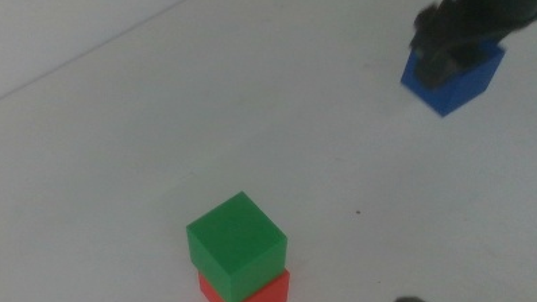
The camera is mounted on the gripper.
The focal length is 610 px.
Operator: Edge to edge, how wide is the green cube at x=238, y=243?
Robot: 6.3 centimetres
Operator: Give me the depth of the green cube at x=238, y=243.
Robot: 40.7 centimetres
